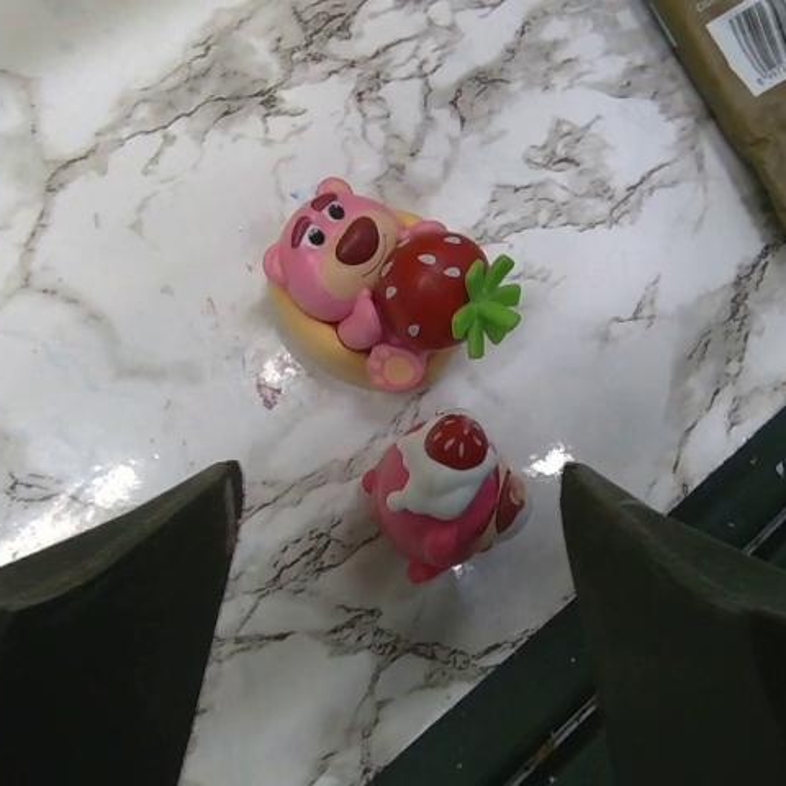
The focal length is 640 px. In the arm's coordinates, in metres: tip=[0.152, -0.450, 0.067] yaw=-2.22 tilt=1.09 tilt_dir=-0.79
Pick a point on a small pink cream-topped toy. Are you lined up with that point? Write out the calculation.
Small pink cream-topped toy: pixel (444, 492)
Going straight down, the gripper lands at: (399, 481)
Gap right in the image ~ 0.009 m
Gap up in the image ~ -0.003 m
Image right, in the arm's axes = (cos(yaw), sin(yaw)) = (cos(-2.22), sin(-2.22)) = (-0.605, -0.797)
Image up, in the arm's axes = (-sin(yaw), cos(yaw)) = (0.797, -0.605)
Move = gap right * image right + gap up * image up = 0.009 * (-0.605, -0.797) + (-0.003) * (0.797, -0.605) = (-0.008, -0.005) m
Goal = tip + move = (0.152, -0.450) + (-0.008, -0.005) = (0.144, -0.455) m
Length of the move = sqrt((-0.008)**2 + (-0.005)**2) = 0.009 m
Lined up (within 0.02 m)? 0.009 < 0.02, so yes
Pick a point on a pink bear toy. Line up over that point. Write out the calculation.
Pink bear toy: pixel (374, 279)
Going straight down, the gripper lands at: (399, 481)
Gap right in the image ~ -0.004 m
Gap up in the image ~ 0.053 m
Image right, in the arm's axes = (cos(yaw), sin(yaw)) = (cos(-2.22), sin(-2.22)) = (-0.605, -0.797)
Image up, in the arm's axes = (-sin(yaw), cos(yaw)) = (0.797, -0.605)
Move = gap right * image right + gap up * image up = -0.004 * (-0.605, -0.797) + 0.053 * (0.797, -0.605) = (0.045, -0.029) m
Goal = tip + move = (0.152, -0.450) + (0.045, -0.029) = (0.197, -0.479) m
Length of the move = sqrt(0.045**2 + (-0.029)**2) = 0.054 m
Lined up to begin with (within 0.02 m)? 0.054 >= 0.02, so no
